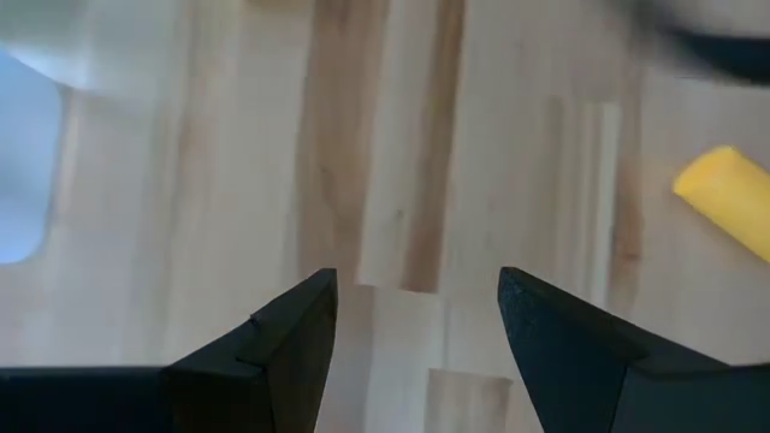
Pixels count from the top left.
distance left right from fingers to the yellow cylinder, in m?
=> right 0.145
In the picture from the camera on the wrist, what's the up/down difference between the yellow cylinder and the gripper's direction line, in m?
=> up 0.010
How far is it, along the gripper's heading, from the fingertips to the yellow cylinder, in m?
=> 0.077
